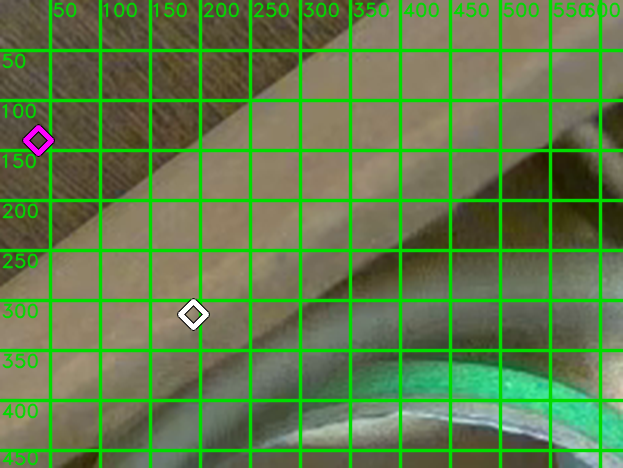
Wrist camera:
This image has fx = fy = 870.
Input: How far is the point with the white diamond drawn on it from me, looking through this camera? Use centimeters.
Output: 4.8
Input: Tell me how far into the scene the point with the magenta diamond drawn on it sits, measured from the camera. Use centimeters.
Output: 14.4
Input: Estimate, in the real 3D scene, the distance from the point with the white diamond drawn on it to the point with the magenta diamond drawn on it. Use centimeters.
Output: 10.5
